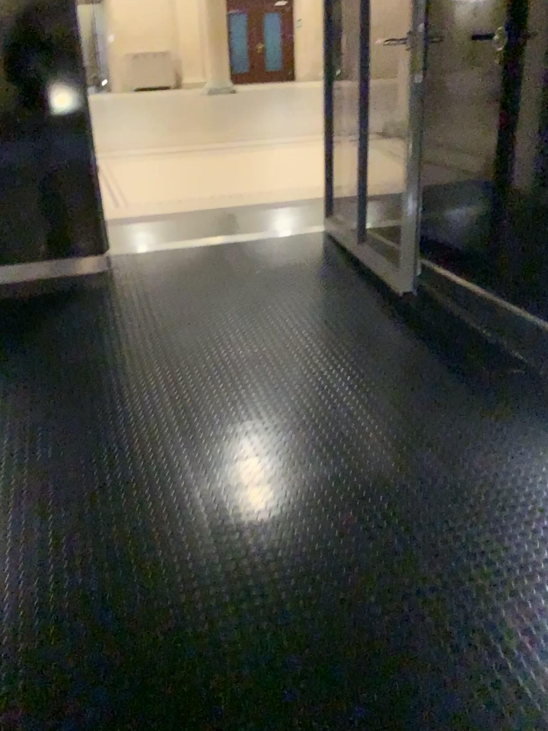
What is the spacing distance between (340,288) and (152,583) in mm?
2083

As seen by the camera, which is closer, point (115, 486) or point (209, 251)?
point (115, 486)

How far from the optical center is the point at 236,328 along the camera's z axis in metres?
3.11

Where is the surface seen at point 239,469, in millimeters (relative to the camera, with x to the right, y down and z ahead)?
(-106, 322, 2217)

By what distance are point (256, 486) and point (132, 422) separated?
57 centimetres

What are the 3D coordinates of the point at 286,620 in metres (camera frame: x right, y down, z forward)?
(0.03, 0.59, 1.67)

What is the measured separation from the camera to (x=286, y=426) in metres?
2.42

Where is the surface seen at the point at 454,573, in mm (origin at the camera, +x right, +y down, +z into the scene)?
(449, 517, 1795)

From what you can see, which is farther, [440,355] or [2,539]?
[440,355]

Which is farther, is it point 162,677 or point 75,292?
point 75,292

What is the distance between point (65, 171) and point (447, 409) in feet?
7.40

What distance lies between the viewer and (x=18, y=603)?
68.1 inches

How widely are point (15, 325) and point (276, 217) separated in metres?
1.98

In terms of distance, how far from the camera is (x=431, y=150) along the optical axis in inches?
117

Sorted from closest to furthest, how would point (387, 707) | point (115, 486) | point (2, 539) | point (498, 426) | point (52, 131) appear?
1. point (387, 707)
2. point (2, 539)
3. point (115, 486)
4. point (498, 426)
5. point (52, 131)

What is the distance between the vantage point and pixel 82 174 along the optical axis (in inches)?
142

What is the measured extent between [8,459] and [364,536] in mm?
1144

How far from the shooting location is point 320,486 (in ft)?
6.99

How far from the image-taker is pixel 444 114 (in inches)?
114

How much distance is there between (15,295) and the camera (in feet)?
11.2

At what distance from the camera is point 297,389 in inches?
104

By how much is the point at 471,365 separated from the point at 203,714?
1.74 metres

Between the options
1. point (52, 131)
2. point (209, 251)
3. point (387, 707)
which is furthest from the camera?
point (209, 251)
